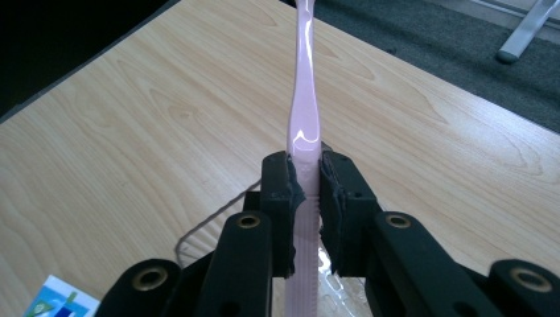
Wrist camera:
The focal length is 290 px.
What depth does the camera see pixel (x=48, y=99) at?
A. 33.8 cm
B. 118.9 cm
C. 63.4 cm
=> A
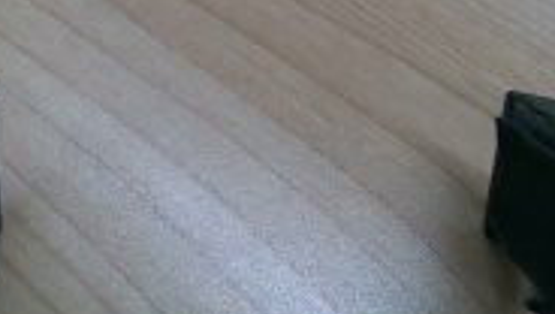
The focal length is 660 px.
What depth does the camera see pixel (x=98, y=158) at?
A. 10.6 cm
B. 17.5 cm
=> A
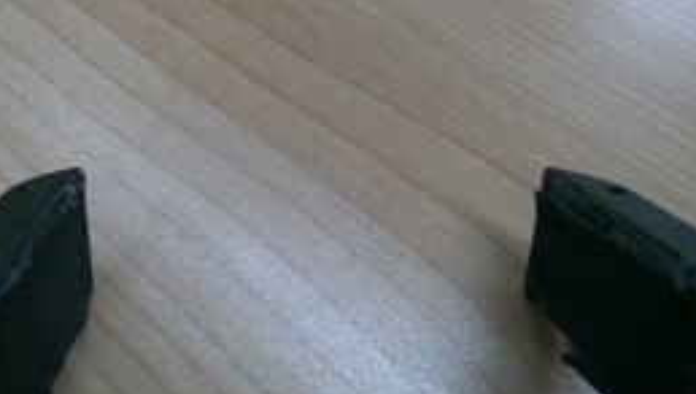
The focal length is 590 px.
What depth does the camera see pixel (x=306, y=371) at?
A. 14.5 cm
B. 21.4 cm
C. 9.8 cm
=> C
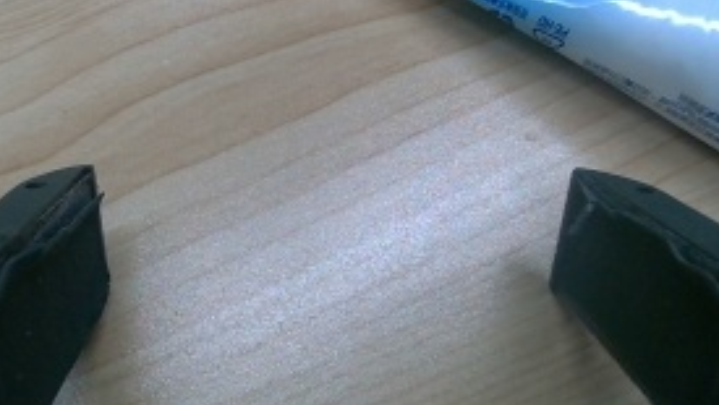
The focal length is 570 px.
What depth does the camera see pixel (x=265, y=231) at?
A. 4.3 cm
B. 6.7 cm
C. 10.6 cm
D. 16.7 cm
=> C
